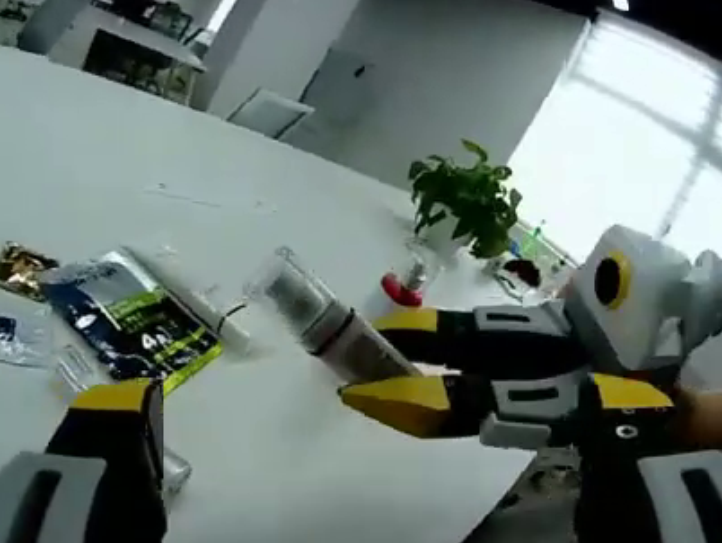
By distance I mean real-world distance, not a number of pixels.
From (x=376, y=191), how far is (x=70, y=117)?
108.6cm

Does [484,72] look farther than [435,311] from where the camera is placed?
Yes

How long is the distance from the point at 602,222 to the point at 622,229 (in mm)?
2451

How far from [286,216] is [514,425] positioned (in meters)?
0.635

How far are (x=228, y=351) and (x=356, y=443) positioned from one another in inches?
5.90

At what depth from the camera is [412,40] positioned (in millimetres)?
3032

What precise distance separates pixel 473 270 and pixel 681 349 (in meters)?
1.070

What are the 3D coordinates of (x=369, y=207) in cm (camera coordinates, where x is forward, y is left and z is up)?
(114.0, -2.4, 19.3)

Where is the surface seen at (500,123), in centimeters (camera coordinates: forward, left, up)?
(252.9, -104.0, 107.6)

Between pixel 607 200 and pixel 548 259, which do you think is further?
pixel 607 200

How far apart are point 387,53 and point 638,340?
3.718 m

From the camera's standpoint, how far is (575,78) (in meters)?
2.193

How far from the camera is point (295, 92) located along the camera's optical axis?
293.6cm

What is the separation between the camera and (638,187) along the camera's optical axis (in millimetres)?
1953

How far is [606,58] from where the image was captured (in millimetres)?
2026

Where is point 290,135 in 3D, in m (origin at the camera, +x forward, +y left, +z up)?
(3.919, 0.790, 1.465)

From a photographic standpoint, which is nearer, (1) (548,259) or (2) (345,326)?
(2) (345,326)

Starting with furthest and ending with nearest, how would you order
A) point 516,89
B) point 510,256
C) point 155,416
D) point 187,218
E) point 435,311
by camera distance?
point 516,89, point 510,256, point 187,218, point 435,311, point 155,416

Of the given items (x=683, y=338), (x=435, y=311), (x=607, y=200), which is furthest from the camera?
(x=607, y=200)

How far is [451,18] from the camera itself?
279.1 cm

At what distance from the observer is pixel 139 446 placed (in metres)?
0.070

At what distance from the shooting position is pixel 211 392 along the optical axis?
0.978ft

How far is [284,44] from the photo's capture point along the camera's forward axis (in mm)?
2550
